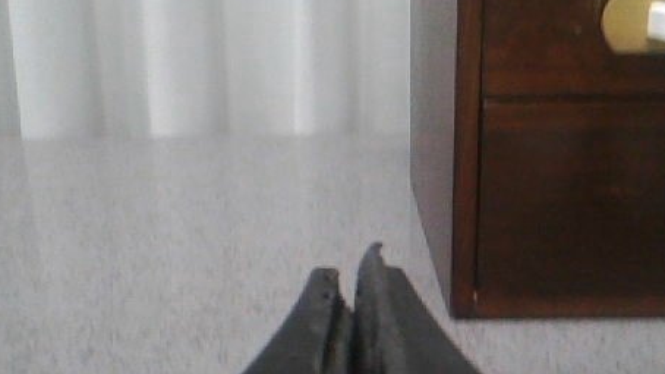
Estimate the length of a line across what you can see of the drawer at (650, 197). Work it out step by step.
True size ≈ 11.0 cm
Edges: (650, 102), (651, 313)
Size in pixels = √((651 - 650)² + (313 - 102)²) = 211 px
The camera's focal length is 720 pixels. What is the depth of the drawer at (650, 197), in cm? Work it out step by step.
Distance from the camera = focal length × true size / size in pixels = 720 × 11.0 / 211 = 37.5 cm
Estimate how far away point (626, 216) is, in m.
0.360
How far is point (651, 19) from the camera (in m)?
0.331
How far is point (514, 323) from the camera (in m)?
0.373
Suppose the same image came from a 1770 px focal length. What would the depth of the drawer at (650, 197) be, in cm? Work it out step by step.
Distance from the camera = focal length × true size / size in pixels = 1770 × 11.0 / 211 = 92.3 cm
